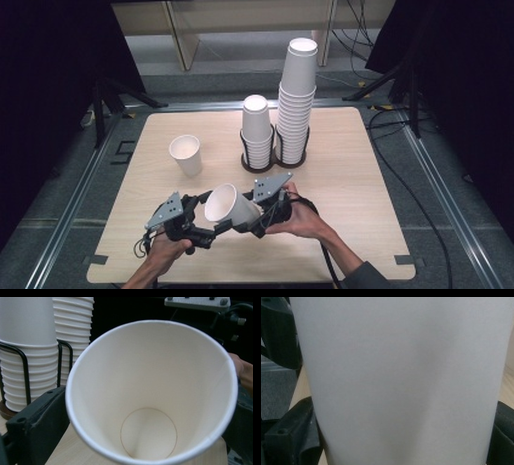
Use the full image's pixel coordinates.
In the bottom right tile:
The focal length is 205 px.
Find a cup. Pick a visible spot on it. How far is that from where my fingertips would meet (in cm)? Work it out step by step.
Where the fingertips would meet: at (394, 404), depth ~ 11.2 cm
Cup: at (405, 387), depth ~ 5.2 cm
Forward = object depth - fingertip depth = 5.2 - 11.2 = -6.0 cm
Right of the fingertips ~ -0.2 cm
Down from the fingertips ~ -0.8 cm
Straight-line distance = sqrt(forward**2 + right**2 + down**2) = sqrt((-6.0)**2 + (-0.2)**2 + (-0.8)**2) = 6.1 cm
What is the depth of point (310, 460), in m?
0.072
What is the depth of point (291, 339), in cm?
13.6
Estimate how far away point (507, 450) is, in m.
0.070
